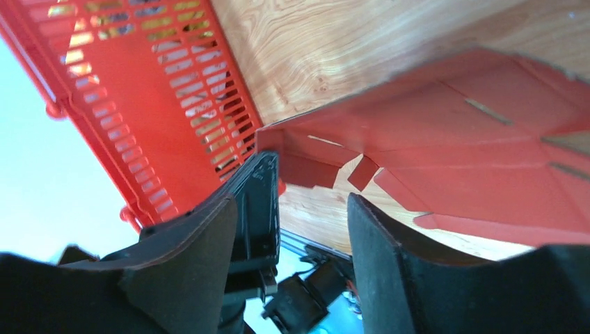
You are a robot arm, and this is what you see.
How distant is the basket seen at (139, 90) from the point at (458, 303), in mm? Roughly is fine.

413 mm

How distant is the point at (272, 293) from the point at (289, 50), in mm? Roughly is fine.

263 mm

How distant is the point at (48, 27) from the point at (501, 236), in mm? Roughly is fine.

491 mm

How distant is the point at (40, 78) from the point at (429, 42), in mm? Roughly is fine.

381 mm

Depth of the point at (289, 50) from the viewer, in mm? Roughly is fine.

348 mm

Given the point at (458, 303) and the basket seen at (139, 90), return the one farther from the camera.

the basket seen at (139, 90)

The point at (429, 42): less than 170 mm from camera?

no

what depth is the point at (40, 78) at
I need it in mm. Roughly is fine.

315 mm

